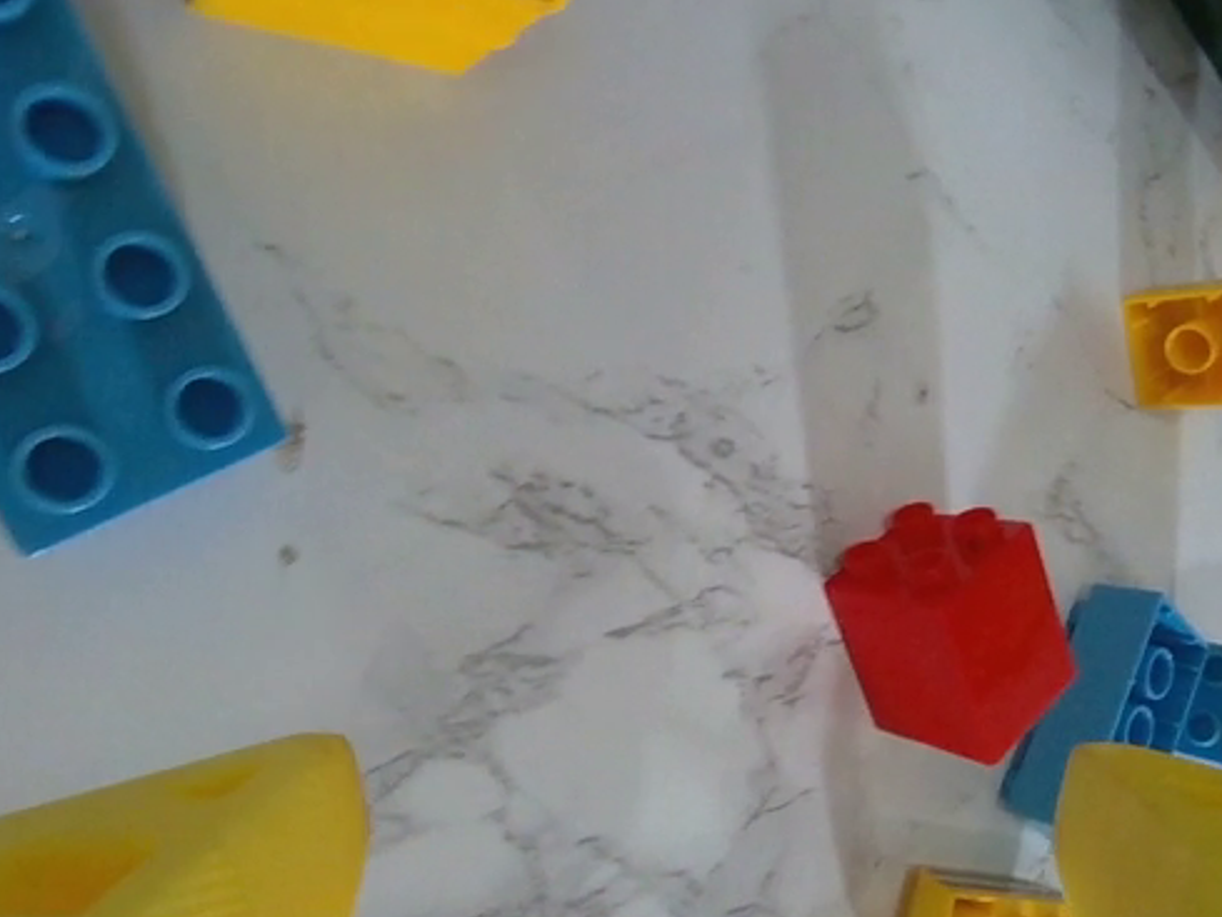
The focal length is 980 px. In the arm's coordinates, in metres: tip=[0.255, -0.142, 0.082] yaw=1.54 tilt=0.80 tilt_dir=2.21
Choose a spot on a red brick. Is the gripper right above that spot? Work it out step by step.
Red brick: pixel (950, 625)
Where the gripper would land: (417, 654)
Error right in the picture ~ 0.088 m
Error up in the picture ~ -0.001 m
Picture right, in the arm's axes = (cos(yaw), sin(yaw)) = (cos(1.54), sin(1.54)) = (0.031, 1.000)
Picture up, in the arm's axes = (-sin(yaw), cos(yaw)) = (-1.000, 0.031)
Move = error right * picture right + error up * picture up = 0.088 * (0.031, 1.000) + (-0.001) * (-1.000, 0.031) = (0.004, 0.088) m
Target = tip + move = (0.255, -0.142) + (0.004, 0.088) = (0.259, -0.054) m
Distance to move = sqrt(0.004**2 + 0.088**2) = 0.088 m
Lined up (within 0.02 m)? 0.088 >= 0.02, so no
